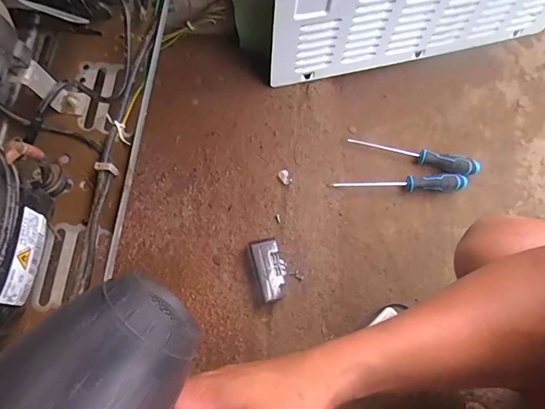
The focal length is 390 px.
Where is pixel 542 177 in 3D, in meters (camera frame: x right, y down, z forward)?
(0.527, -0.053, 0.743)

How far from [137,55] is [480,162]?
24.54 inches

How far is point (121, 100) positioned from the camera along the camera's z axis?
1.316 ft

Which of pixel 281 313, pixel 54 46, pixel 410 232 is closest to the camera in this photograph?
pixel 54 46

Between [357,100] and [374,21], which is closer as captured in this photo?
[374,21]

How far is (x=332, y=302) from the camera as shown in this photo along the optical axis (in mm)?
679

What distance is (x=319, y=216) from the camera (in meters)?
0.702

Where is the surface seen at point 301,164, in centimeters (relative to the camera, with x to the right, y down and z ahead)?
(5.3, -7.3, 71.6)

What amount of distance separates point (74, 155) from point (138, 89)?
0.090m

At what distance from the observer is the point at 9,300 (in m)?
0.290

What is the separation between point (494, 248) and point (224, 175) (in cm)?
45.0

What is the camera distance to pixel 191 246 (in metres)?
0.676

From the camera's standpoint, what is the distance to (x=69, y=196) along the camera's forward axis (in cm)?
38.2

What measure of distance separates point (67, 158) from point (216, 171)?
330 mm

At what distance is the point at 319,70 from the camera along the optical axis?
2.394 feet

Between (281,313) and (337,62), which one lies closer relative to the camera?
(281,313)

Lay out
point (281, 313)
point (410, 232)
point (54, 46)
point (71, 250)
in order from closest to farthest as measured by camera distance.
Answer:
point (71, 250) < point (54, 46) < point (281, 313) < point (410, 232)

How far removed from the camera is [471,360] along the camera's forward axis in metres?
0.274

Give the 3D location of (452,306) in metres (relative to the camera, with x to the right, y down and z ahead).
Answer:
(0.137, 0.077, 0.293)

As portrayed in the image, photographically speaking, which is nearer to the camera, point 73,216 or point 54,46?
point 73,216

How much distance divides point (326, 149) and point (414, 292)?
1.003ft

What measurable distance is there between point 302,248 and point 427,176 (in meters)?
0.271

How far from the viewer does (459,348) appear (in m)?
0.275
